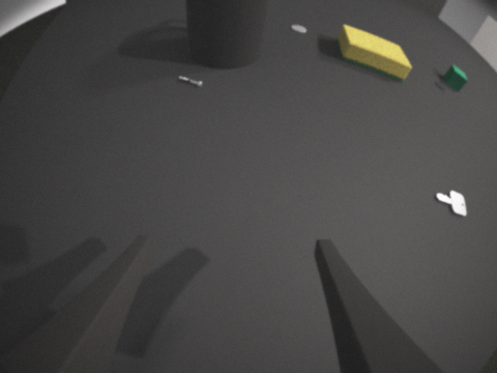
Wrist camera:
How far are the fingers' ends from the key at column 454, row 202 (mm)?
236 mm
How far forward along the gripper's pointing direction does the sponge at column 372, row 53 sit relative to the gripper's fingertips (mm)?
224 mm
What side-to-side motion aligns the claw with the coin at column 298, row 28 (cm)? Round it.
right 8 cm
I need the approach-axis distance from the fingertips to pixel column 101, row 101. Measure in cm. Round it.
14 cm
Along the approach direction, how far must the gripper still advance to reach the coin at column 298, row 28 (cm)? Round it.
30 cm
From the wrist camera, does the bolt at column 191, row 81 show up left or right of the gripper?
left
